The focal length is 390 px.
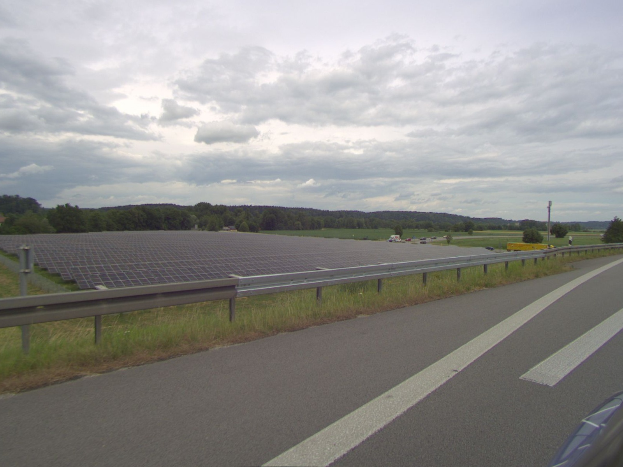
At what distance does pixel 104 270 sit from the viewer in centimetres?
5710

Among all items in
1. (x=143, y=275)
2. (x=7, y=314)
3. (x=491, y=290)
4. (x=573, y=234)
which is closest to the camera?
(x=491, y=290)

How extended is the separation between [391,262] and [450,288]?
1884 mm

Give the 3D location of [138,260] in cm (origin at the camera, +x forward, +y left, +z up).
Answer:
(7069, 3267, -493)

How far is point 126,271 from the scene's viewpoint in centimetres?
5896

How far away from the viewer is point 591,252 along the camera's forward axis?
84.0 feet

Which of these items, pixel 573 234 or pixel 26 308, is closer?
pixel 573 234

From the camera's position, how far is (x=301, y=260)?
76.2 m

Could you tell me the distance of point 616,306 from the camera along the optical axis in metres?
8.21

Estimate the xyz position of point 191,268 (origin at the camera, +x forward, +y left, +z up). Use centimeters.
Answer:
(5944, 1888, -529)

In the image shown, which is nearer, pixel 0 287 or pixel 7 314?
pixel 7 314

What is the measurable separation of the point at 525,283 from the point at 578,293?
1.60m

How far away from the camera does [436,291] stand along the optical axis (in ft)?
30.2

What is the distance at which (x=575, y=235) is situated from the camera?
77.5 ft

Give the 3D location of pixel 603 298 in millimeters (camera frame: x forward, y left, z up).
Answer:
(9171, -6509, -1391)

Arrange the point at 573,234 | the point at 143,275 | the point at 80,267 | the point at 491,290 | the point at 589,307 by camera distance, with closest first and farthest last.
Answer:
the point at 589,307
the point at 491,290
the point at 573,234
the point at 143,275
the point at 80,267

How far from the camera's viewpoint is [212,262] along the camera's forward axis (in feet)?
235

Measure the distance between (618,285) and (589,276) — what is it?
239 centimetres

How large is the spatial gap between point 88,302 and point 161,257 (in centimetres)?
2853

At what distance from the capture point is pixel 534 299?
8708 millimetres

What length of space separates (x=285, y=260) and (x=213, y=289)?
59.0 ft

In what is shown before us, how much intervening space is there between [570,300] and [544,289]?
1.66m

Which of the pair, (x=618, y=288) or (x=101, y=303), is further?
(x=101, y=303)
